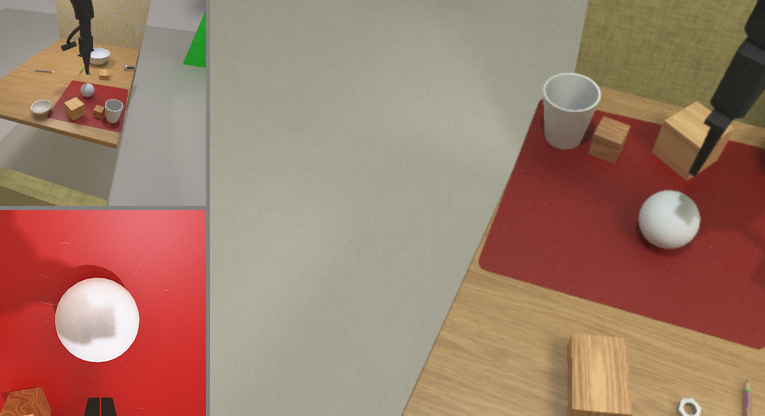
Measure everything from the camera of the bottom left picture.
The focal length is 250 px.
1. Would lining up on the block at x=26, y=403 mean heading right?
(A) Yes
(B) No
B
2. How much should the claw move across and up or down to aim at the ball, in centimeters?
left: 0.2 centimeters and up: 1.7 centimeters
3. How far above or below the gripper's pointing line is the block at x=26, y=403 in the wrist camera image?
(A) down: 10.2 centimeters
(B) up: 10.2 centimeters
A
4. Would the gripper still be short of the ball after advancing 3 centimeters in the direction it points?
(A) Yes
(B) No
A
